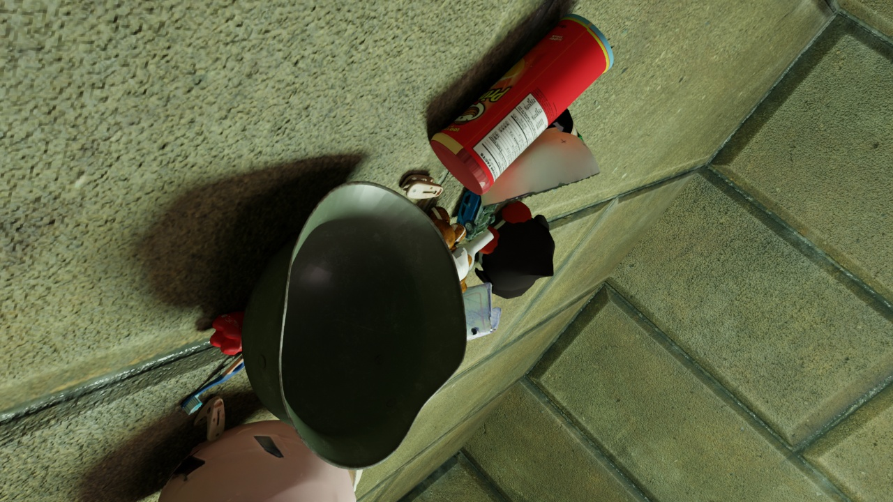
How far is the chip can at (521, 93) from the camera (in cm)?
72.7
